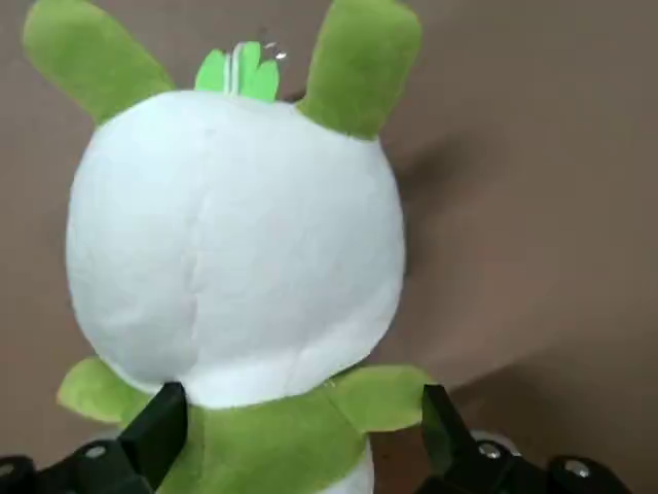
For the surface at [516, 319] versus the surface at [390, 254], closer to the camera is the surface at [390, 254].
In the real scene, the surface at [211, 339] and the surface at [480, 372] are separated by 16 cm, point to point.
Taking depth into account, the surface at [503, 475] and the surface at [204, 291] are 9 cm apart.
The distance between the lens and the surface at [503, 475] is 9 cm.
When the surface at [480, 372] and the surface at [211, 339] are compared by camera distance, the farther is the surface at [480, 372].
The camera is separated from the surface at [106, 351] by 14 cm.
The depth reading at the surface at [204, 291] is 13 cm.
